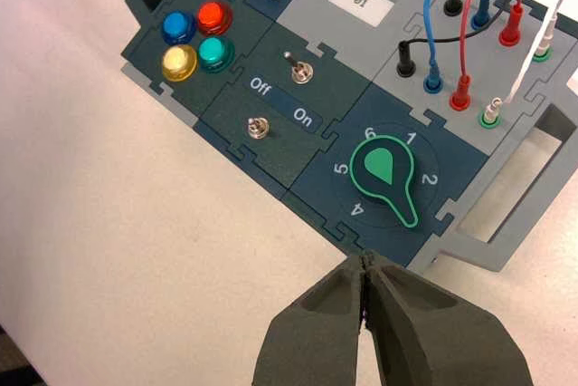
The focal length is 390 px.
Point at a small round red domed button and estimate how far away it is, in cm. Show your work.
Location: (214, 15)
Edge pixels: (196, 19), (232, 19)
Apparent size = 232 − 196 = 36 px
Physical size ≈ 3.0 cm
Depth = focal length × physical size ÷ apparent size = 390 × 3.0 ÷ 36 = 32.5 cm
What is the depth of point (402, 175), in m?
0.246
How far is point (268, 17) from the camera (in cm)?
31.7
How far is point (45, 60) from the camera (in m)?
0.490
